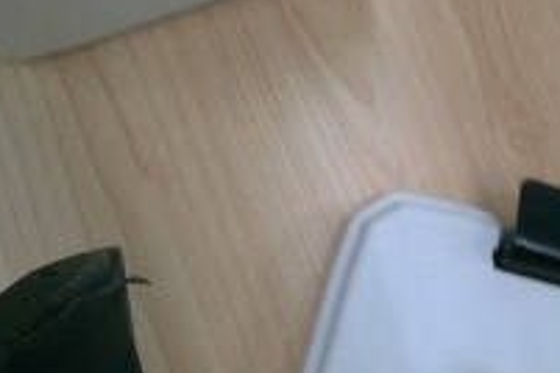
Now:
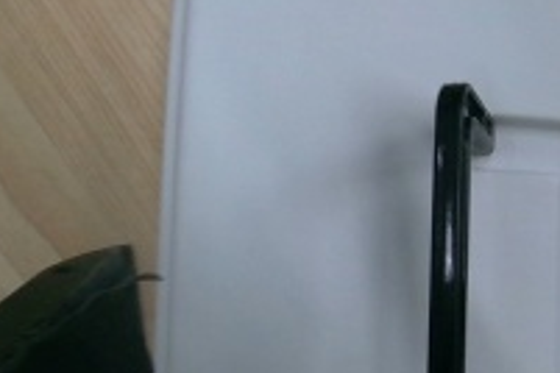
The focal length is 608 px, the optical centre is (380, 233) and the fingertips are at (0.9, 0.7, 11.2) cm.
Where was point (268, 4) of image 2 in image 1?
[407, 293]
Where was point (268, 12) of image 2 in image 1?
[406, 299]
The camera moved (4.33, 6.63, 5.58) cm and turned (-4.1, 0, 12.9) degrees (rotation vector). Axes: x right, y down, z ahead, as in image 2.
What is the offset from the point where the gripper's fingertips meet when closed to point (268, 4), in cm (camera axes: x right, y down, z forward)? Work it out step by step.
Same point in image 1: (407, 293)
Lens distortion: small
Corrected for the turn = (407, 293) rotated by (4.1, 0, -12.9) degrees = (415, 242)
Parallax in y = 242 − 4 = 238 px
Pixels from centre = 242 − 233 = 9 px
Depth = (focal length × move down − pixels from centre × move ahead) ÷ parallax = (608 × 6.63 − 9 × 5.58) ÷ 238 = (4031.04 − 50.22) ÷ 238 = 3980.82 ÷ 238 = 16.7 cm
Right of the camera = (x − centre x) × depth ÷ focal length = (268 − 380) × 16.7 ÷ 608 = -3.1 cm
Down from the camera = (y − centre y) × depth ÷ focal length = (4 − 233) × 16.7 ÷ 608 = -6.3 cm
Offset = (right, down, depth) − fingertips = (-3.1, -6.3, 16.7) − (0.9, 0.7, 11.2) = (-4.0, -7.0, 5.5) cm
Between the fingers? no
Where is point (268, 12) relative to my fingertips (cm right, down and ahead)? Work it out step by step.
Same point in image 1: (406, 299)
Lens distortion: small
Corrected for the turn = (406, 299) rotated by (4.1, 0, -12.9) degrees = (415, 248)
Parallax in y = 248 − 12 = 236 px
Pixels from centre = 248 − 233 = 15 px
Depth = (focal length × move down − pixels from centre × move ahead) ÷ parallax = (608 × 6.63 − 15 × 5.58) ÷ 236 = (4031.04 − 83.7) ÷ 236 = 3947.34 ÷ 236 = 16.7 cm
Right of the camera = (x − centre x) × depth ÷ focal length = (268 − 380) × 16.7 ÷ 608 = -3.1 cm
Down from the camera = (y − centre y) × depth ÷ focal length = (12 − 233) × 16.7 ÷ 608 = -6.1 cm
Offset = (right, down, depth) − fingertips = (-3.1, -6.1, 16.7) − (0.9, 0.7, 11.2) = (-4.0, -6.8, 5.5) cm
Between the fingers? no
